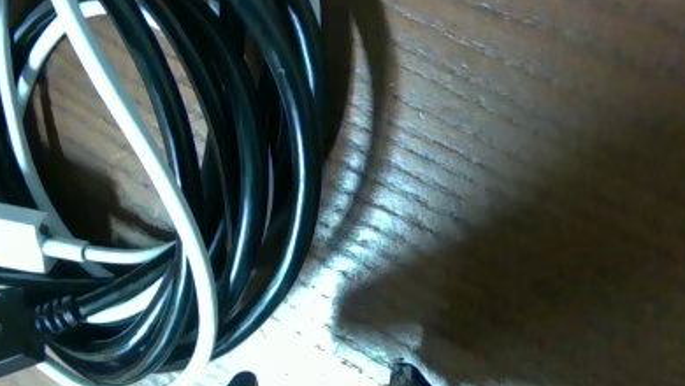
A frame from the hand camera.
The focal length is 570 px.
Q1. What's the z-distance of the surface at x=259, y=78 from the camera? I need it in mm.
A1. 100 mm.

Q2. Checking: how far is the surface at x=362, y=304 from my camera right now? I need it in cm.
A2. 10.4 cm.

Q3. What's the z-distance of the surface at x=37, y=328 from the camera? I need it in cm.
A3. 10.6 cm.

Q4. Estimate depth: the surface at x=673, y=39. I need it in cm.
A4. 8.1 cm.

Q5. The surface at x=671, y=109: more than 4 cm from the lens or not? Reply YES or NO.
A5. YES.

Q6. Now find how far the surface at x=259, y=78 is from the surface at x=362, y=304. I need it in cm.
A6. 4.5 cm.

